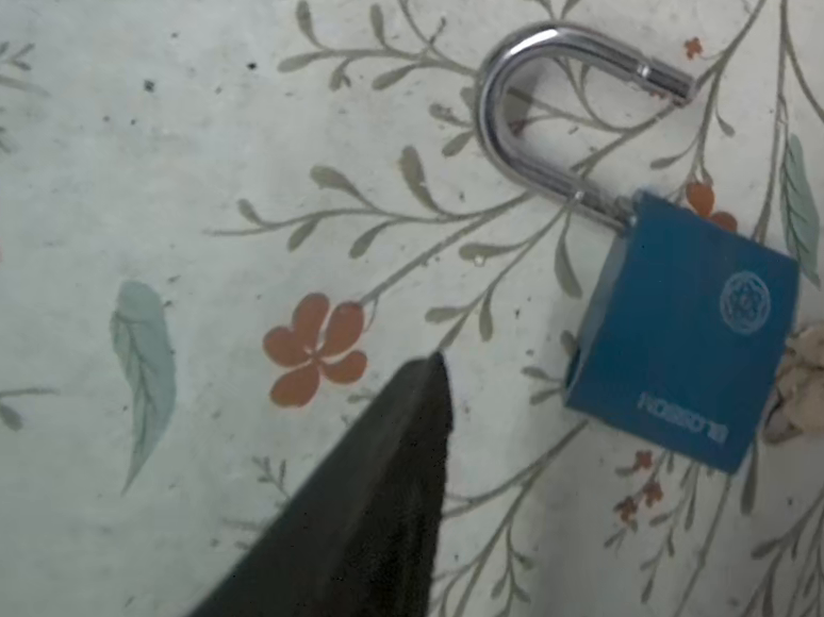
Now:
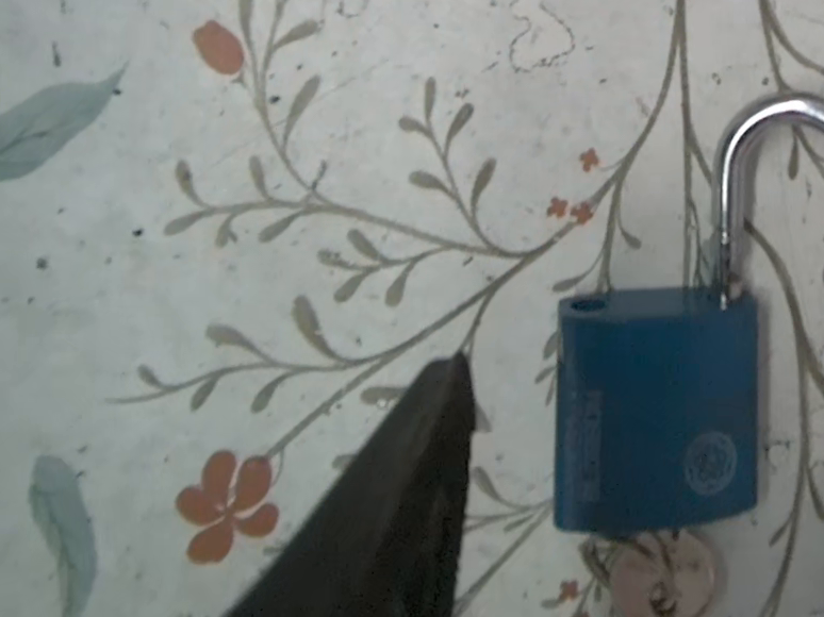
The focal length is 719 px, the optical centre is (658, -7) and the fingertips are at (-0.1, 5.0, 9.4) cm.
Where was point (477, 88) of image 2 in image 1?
out of view
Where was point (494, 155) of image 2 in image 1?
[606, 32]
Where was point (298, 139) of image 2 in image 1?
out of view
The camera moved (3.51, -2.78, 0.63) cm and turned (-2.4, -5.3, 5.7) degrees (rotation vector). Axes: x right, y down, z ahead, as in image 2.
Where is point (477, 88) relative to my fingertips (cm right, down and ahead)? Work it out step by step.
Same point in image 1: out of view, so can't triangulate
Estimated depth ≈ 14.0 cm
Right of the camera = (x - centre x) × depth / focal length = (477 - 658) × 14.0 / 719 = -3.5 cm
Down from the camera = (y - centre y) × depth / focal length = (88 - (-7)) × 14.0 / 719 = 1.8 cm
From the fingertips = (right, down, depth) - fingertips = (-3.5, 1.8, 14.0) - (-0.1, 5.0, 9.4) = (-3.4, -3.2, 4.6) cm
If I closed now, would that point be between the fingertips? no
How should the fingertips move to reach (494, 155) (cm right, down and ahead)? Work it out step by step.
Same point in image 1: (606, 32)
Lens distortion: small
Without the rotation = (606, 32) rotated by (2.4, 5.3, -5.7) degrees = (675, 3)
Shift in x = 675 - 494 = 181 px
Pixels from centre = 675 - 658 = 17 px
Depth = (focal length × move right - pixels from centre × move ahead) / shift = (719 × 3.51 - 17 × 0.63) / 181 = (2523.69 - 10.71) / 181 = 2512.98 / 181 = 13.9 cm
Right of the camera = (x - centre x) × depth / focal length = (494 - 658) × 13.9 / 719 = -3.2 cm
Down from the camera = (y - centre y) × depth / focal length = (155 - (-7)) × 13.9 / 719 = 3.1 cm
From the fingertips = (right, down, depth) - fingertips = (-3.2, 3.1, 13.9) - (-0.1, 5.0, 9.4) = (-3.1, -1.9, 4.5) cm
If I closed now, would that point be between the fingertips? no
